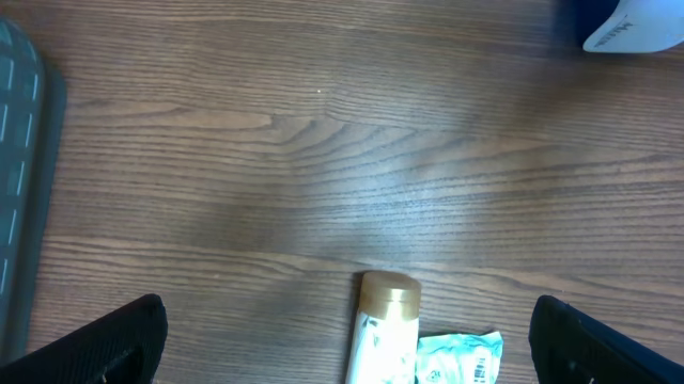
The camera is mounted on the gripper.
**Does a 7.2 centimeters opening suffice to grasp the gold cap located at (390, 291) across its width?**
Yes

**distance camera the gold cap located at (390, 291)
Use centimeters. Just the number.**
26.0

